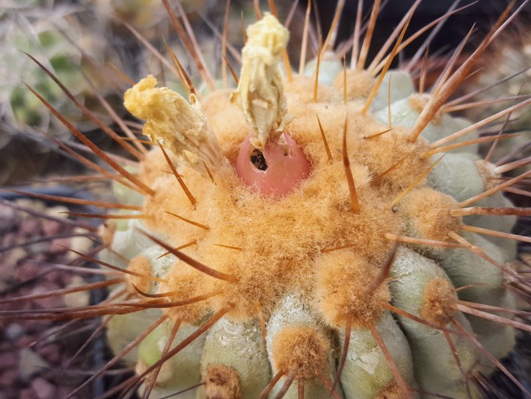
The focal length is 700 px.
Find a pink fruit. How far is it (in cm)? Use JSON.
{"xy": [272, 167], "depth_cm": 11.7}
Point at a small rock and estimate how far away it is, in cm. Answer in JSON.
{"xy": [30, 364], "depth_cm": 19.4}
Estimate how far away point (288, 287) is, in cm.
11.7
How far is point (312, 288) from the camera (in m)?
0.116
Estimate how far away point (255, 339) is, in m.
0.119
